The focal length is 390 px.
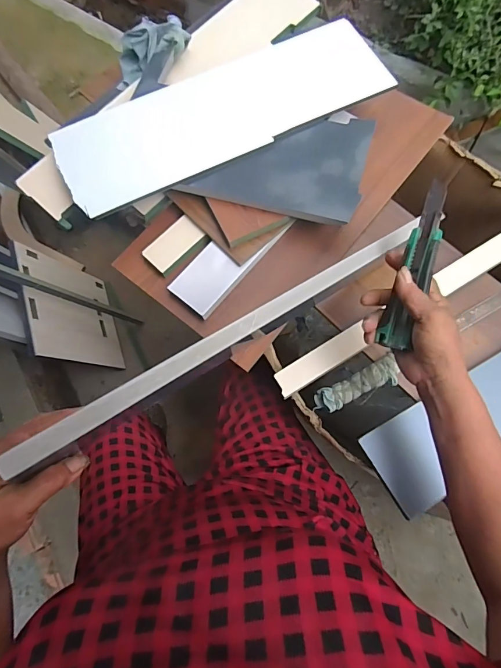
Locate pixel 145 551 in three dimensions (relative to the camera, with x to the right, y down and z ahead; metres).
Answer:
(-0.092, 0.190, 0.337)

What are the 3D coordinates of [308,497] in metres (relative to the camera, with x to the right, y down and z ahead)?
(0.068, 0.194, 0.460)

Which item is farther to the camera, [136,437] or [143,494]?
[136,437]

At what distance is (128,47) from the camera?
2.155 feet

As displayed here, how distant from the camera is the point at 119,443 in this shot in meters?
0.576

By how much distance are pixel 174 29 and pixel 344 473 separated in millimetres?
1039

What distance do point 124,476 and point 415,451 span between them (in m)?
0.395

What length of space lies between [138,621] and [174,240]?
1.551 ft

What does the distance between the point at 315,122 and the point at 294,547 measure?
0.551m

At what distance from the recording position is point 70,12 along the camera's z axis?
5.101 feet

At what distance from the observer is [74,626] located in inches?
9.00

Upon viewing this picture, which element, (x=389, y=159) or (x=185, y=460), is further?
(x=185, y=460)

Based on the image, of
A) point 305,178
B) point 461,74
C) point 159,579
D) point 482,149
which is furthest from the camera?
point 482,149

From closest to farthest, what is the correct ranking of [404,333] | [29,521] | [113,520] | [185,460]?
1. [29,521]
2. [404,333]
3. [113,520]
4. [185,460]

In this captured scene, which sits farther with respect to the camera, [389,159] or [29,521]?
[389,159]

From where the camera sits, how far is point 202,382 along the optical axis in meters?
1.111

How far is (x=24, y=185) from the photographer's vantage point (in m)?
0.606

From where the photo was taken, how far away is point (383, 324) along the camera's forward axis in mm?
412

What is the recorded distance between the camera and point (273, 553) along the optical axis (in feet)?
0.830

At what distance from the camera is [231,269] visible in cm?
55.4

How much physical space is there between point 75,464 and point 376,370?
36.4 centimetres

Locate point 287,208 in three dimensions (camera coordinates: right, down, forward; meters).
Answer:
(0.052, -0.178, 0.553)

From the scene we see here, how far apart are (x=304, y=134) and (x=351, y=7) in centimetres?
144.4
